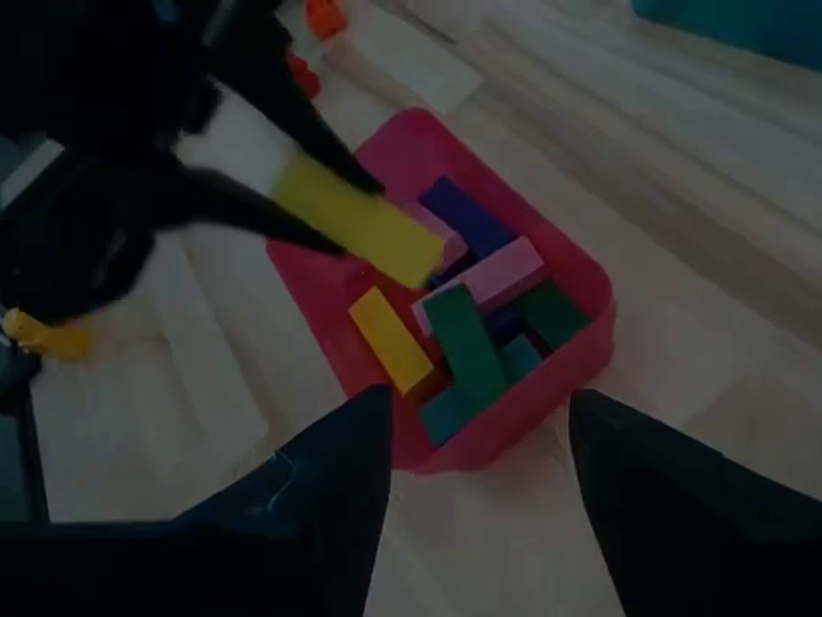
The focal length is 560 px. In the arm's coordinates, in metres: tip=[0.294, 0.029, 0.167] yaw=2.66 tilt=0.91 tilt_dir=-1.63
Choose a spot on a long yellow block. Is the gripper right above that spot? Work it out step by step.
Long yellow block: at (357, 213)
Spot straight below the gripper: (640, 503)
Offset right in the image: about -0.073 m
Offset up in the image: about 0.102 m
Image right, in the arm's axes = (cos(yaw), sin(yaw)) = (cos(2.66), sin(2.66)) = (-0.886, 0.463)
Image up, in the arm's axes = (-sin(yaw), cos(yaw)) = (-0.463, -0.886)
Move = offset right * image right + offset up * image up = -0.073 * (-0.886, 0.463) + 0.102 * (-0.463, -0.886) = (0.017, -0.124) m
New position = tip + move = (0.294, 0.029) + (0.017, -0.124) = (0.311, -0.095) m
Length of the move = sqrt(0.017^2 + (-0.124)^2) = 0.125 m
Lined up (within 0.02 m)? 0.125 >= 0.02, so no
